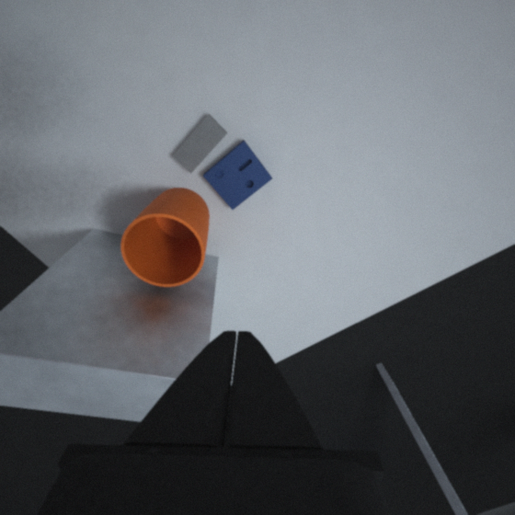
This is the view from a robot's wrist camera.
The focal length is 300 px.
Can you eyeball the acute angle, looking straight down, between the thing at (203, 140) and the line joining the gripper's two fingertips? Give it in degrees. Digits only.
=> 45
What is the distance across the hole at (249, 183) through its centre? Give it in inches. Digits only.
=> 0.4
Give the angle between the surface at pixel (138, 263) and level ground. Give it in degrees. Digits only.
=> 89
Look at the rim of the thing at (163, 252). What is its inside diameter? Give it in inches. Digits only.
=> 3.2
